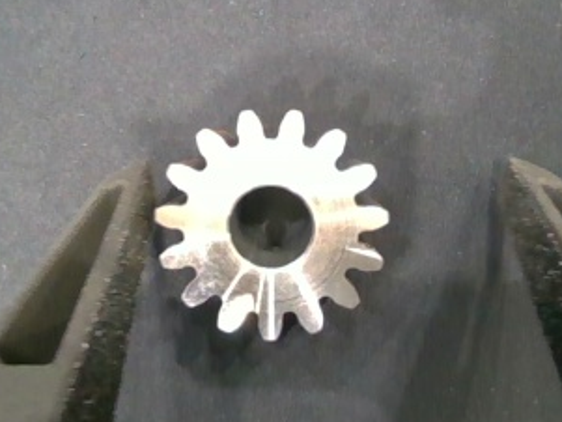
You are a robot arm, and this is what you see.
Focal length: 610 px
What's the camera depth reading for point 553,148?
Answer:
about 12.9 centimeters
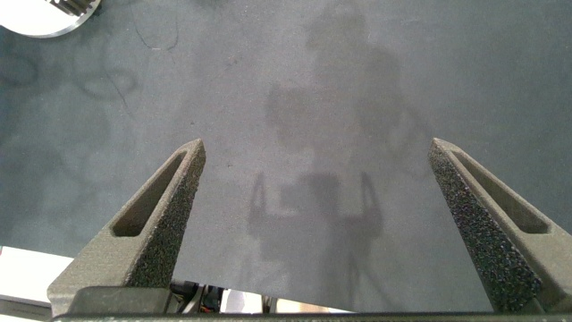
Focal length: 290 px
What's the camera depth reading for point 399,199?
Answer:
about 28.3 centimeters
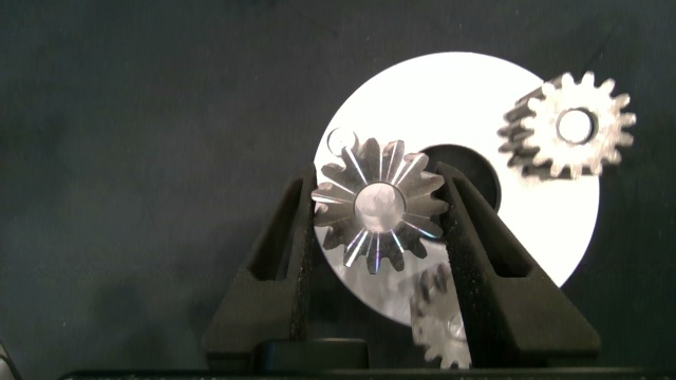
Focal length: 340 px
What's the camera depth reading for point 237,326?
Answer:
about 6.7 centimeters
